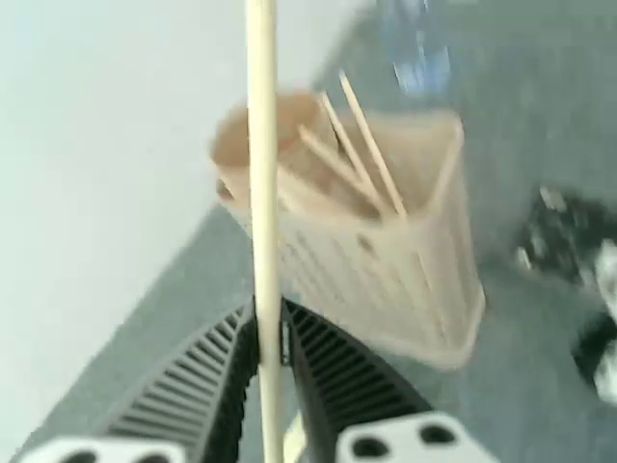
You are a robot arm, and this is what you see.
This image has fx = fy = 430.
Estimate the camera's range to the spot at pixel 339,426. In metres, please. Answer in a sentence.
The spot at pixel 339,426 appears at a camera distance of 0.080 metres.

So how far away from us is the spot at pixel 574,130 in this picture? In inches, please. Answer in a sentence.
Measured from the camera, the spot at pixel 574,130 is 15.7 inches away.

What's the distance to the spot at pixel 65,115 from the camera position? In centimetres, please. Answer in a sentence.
The distance from the camera to the spot at pixel 65,115 is 38.8 centimetres.

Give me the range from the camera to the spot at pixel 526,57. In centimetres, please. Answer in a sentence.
In this image, the depth of the spot at pixel 526,57 is roughly 48.1 centimetres.

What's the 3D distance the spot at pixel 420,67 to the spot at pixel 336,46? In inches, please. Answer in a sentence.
The distance of the spot at pixel 420,67 from the spot at pixel 336,46 is about 7.7 inches.

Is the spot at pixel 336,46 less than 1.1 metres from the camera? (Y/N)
Y

